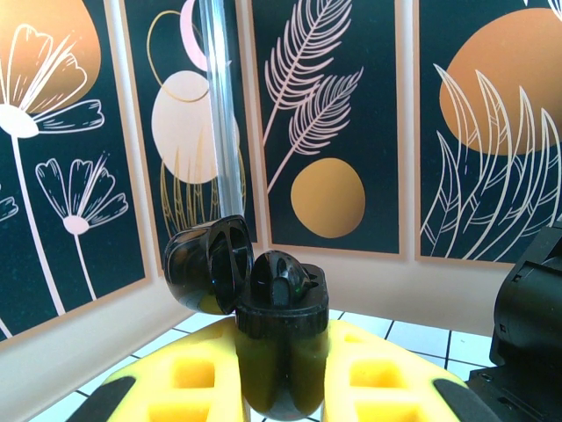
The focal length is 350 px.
Query: Need depth of the black charging case at (x=281, y=316) from the camera. Answer in millimetres. Format: JSON
Result: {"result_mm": 80}
Query: Need depth of pixel (x=302, y=314) from the camera. Answer in millimetres. Format: JSON
Result: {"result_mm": 81}
Query: Need depth of pixel (x=92, y=261) from the camera. Answer in millimetres. Format: JSON
Result: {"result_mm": 588}
Query: Need depth of pixel (x=134, y=59) from the camera. Answer in millimetres. Format: JSON
Result: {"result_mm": 648}
Query: Need depth of pixel (x=123, y=77) from the camera. Answer in millimetres. Format: JSON
Result: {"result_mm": 629}
Query: Need depth of pixel (x=89, y=112) from the camera. Answer in millimetres. Format: JSON
Result: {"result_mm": 575}
Query: Is pixel (x=332, y=114) at a shallower depth than pixel (x=344, y=350)? Format: JSON
Result: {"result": false}
